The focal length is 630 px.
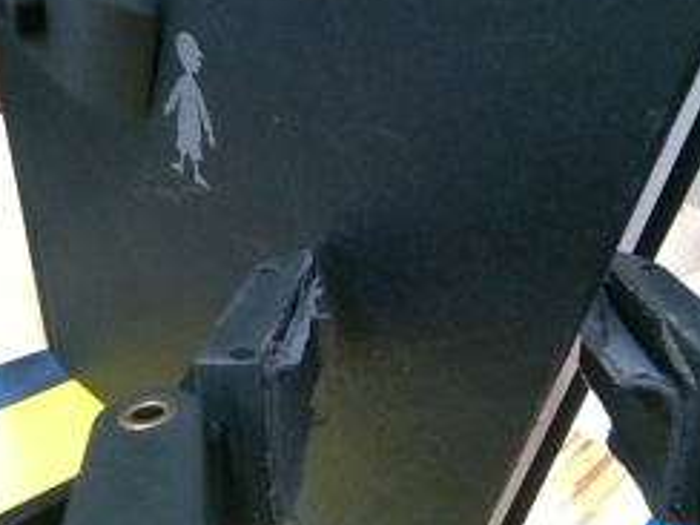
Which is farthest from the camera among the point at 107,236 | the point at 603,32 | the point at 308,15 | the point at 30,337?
the point at 30,337

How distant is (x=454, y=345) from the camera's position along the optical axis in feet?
0.325

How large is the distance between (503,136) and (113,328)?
5.02 inches

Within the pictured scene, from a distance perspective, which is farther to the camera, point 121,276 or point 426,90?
point 121,276

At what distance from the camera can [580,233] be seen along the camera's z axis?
8.0cm

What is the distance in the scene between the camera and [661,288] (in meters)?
0.076

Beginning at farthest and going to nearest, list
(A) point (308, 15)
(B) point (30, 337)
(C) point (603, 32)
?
(B) point (30, 337), (A) point (308, 15), (C) point (603, 32)

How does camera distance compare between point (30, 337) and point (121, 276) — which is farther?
point (30, 337)

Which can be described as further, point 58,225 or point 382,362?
point 58,225

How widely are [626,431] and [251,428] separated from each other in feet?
0.146

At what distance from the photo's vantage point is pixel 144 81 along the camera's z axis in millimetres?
115

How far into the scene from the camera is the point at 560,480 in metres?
0.180

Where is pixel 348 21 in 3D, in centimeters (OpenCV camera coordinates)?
(0.0, -3.5, 8.9)

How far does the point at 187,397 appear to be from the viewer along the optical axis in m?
0.069

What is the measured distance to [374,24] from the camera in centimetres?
8.7

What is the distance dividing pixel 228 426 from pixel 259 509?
11 millimetres

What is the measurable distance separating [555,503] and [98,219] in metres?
0.143

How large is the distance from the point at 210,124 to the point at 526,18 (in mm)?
61

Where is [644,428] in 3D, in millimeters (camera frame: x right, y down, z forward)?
(34, 20, 71)

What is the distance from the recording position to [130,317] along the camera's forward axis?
163 mm

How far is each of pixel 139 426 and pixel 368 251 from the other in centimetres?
4.8

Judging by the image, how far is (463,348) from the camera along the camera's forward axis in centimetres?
9.8

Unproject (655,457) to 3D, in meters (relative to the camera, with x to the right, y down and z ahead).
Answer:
(0.035, 0.022, 0.069)
